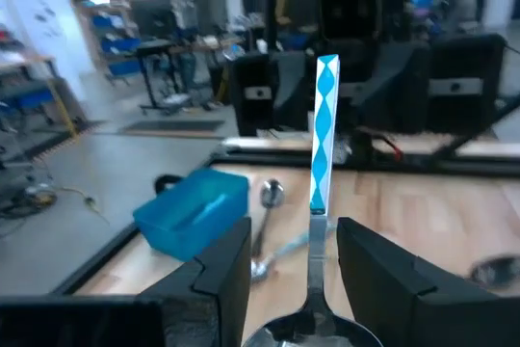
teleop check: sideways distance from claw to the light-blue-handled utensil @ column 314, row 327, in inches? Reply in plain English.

0.1 inches right to line up with the light-blue-handled utensil @ column 314, row 327.

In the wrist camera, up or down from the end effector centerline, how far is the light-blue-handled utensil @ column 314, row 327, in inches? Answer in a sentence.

Jog 0.4 inches down.

